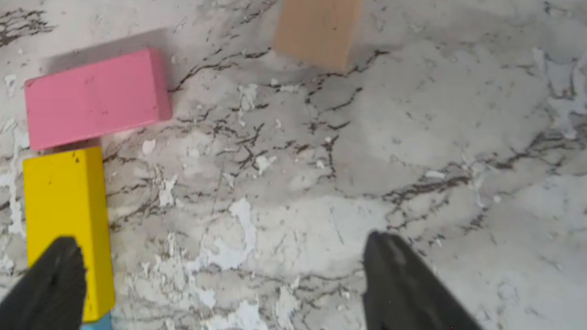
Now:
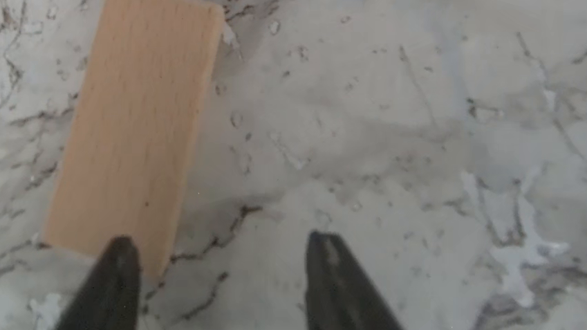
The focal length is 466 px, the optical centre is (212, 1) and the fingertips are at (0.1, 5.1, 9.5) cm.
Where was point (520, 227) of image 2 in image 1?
[573, 88]
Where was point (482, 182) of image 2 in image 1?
[548, 57]
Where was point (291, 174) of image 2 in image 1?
[410, 35]
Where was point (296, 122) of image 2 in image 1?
[418, 3]
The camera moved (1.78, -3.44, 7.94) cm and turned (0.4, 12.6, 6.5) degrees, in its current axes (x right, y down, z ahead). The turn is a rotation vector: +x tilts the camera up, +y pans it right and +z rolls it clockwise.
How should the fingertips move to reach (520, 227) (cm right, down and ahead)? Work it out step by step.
Match in image 1: (573, 88)
Lens distortion: small
Without the rotation = (573, 88) rotated by (-0.4, -12.6, -6.5) degrees = (438, 49)
Disparity in y = 49 - 227 = -178 px
Pixels from centre = 49 - 1 = 48 px
Depth = (focal length * move down - pixels from centre * move ahead) / disparity = (466 * (-3.44) - 48 * 7.94) / (-178) = (-1603.04 - 381.12) / (-178) = -1984.16 / (-178) = 11.1 cm
Right of the camera ≈ 7.4 cm
Down from the camera ≈ 5.0 cm
Offset = (right, down, depth) - fingertips = (7.4, 5.0, 11.1) - (0.1, 5.1, 9.5) = (7.3, -0.1, 1.6) cm
Is that point where the fingertips would close? no
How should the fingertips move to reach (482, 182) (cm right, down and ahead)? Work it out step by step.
Match in image 1: (548, 57)
Lens distortion: small
Without the rotation = (548, 57) rotated by (-0.4, -12.6, -6.5) degrees = (416, 25)
Disparity in y = 25 - 182 = -157 px
Pixels from centre = 25 - 1 = 24 px
Depth = (focal length * move down - pixels from centre * move ahead) / disparity = (466 * (-3.44) - 24 * 7.94) / (-157) = (-1603.04 - 190.56) / (-157) = -1793.6 / (-157) = 11.4 cm
Right of the camera ≈ 6.6 cm
Down from the camera ≈ 4.1 cm
Offset = (right, down, depth) - fingertips = (6.6, 4.1, 11.4) - (0.1, 5.1, 9.5) = (6.5, -1.0, 1.9) cm
Is that point where the fingertips would close? no
